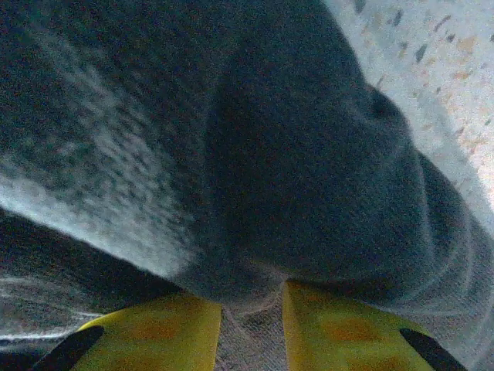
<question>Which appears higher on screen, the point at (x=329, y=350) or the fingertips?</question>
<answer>The fingertips.</answer>
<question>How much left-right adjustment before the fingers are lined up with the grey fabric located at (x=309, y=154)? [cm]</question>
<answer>1.1 centimetres right.</answer>
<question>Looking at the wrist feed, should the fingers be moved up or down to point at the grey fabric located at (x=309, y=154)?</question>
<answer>Up.</answer>
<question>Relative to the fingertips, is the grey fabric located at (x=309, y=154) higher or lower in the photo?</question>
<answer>Higher.</answer>
